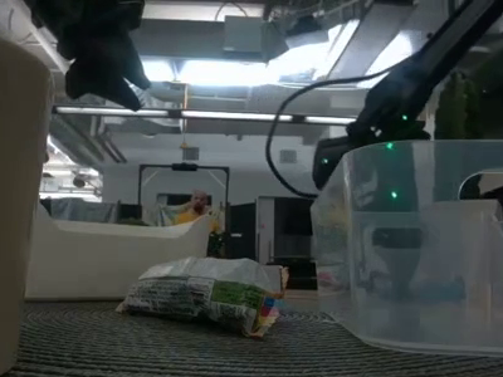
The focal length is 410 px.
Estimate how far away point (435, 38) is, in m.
0.517
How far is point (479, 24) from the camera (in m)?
0.491
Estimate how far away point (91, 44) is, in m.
0.399
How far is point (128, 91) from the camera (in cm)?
46.8
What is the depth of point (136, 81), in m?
0.420
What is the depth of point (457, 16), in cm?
50.5
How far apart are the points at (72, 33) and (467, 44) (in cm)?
47.0
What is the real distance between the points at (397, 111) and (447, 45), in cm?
9.5
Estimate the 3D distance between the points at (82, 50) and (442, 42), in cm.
43.5
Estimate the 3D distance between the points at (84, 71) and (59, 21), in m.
0.063
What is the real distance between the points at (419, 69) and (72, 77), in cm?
43.2
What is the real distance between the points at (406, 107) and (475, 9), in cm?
13.4
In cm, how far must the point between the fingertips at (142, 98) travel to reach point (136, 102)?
2.1
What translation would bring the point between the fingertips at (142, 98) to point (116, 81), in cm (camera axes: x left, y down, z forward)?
3.4, -2.7, 2.1
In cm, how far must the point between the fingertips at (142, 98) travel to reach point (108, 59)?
5.5
